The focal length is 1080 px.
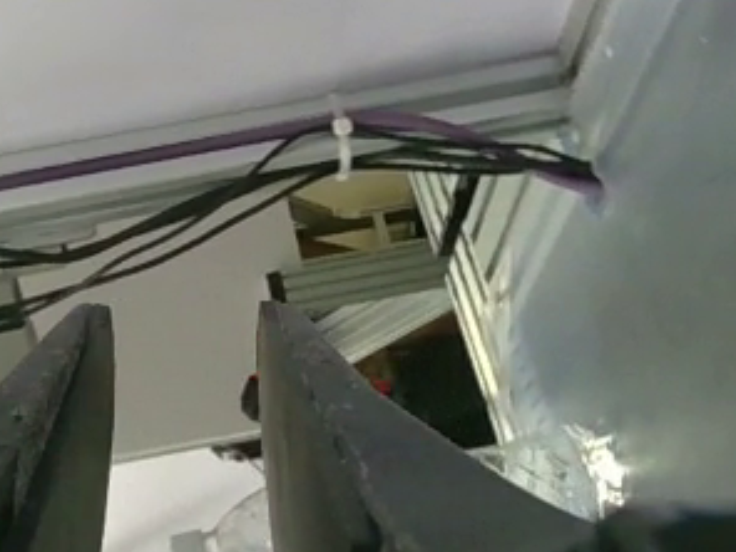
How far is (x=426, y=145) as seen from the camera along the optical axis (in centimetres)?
50.5

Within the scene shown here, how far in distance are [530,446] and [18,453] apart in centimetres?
50.3

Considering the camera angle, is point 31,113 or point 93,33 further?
point 31,113

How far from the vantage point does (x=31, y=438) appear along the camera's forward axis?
0.303 feet

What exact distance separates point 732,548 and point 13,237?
486 millimetres

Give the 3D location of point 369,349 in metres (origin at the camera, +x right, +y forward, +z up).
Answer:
(-0.008, 2.432, -0.159)

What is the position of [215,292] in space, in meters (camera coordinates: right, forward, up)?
(-0.337, 2.326, -0.035)

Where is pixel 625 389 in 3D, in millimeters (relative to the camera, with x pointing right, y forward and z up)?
(116, 528, -51)

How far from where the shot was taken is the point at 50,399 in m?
0.102

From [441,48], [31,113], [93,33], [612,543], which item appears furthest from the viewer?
[441,48]

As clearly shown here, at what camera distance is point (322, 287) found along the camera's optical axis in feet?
7.278

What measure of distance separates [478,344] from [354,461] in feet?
2.234

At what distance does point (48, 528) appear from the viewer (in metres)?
0.084

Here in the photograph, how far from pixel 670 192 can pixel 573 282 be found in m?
0.127

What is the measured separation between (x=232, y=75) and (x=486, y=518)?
41.4cm

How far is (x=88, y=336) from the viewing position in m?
0.123

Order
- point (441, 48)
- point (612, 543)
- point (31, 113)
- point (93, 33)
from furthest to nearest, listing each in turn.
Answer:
point (441, 48) → point (31, 113) → point (93, 33) → point (612, 543)

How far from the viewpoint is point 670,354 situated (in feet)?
1.559

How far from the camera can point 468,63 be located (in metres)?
0.513

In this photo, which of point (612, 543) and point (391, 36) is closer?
point (612, 543)

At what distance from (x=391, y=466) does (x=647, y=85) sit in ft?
1.233

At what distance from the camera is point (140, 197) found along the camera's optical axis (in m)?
0.490
